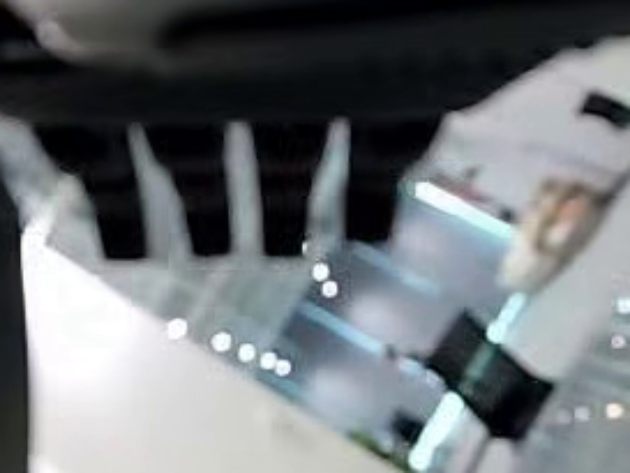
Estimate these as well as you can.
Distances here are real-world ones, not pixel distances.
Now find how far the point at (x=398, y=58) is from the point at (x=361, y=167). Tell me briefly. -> The distance is about 5.1cm.
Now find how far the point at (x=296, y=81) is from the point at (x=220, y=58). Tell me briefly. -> The distance is about 1.0cm.
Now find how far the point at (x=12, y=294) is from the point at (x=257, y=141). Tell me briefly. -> The distance is about 5.0cm.
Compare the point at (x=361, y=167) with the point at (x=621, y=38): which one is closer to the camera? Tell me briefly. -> The point at (x=621, y=38) is the nearer one.
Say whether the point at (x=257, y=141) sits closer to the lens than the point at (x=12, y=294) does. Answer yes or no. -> No
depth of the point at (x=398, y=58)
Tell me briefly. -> Around 6.7cm.
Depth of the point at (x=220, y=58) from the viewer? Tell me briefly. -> About 6.2cm from the camera.
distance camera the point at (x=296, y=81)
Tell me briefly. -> Approximately 6.9cm.
